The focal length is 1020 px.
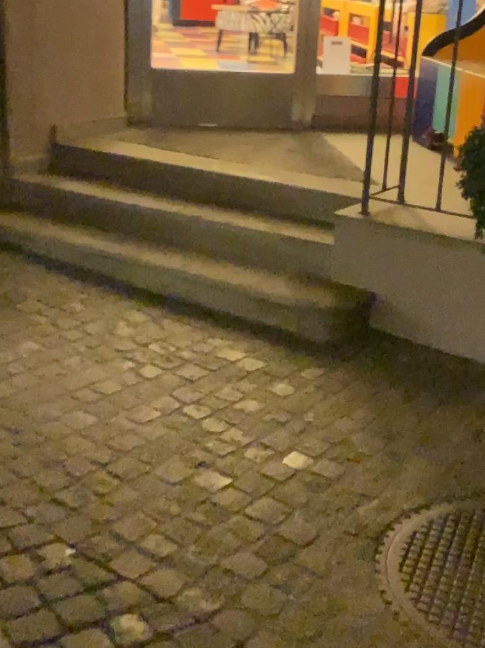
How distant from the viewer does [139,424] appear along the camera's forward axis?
2.98 m

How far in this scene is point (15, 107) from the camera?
15.4 ft

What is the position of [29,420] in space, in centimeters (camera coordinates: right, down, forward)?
(-60, 27, 296)

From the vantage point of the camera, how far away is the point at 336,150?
490cm

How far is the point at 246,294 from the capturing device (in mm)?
3838

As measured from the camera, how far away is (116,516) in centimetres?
254

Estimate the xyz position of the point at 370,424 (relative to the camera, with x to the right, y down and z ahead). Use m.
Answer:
(0.38, 0.30, 3.09)

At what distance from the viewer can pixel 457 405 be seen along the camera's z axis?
3.25 meters

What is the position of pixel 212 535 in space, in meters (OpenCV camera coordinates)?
(-0.07, 0.50, 2.50)

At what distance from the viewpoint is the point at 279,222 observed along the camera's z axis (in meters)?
4.20

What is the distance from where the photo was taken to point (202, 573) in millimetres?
2352

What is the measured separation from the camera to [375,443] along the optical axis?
2976 millimetres
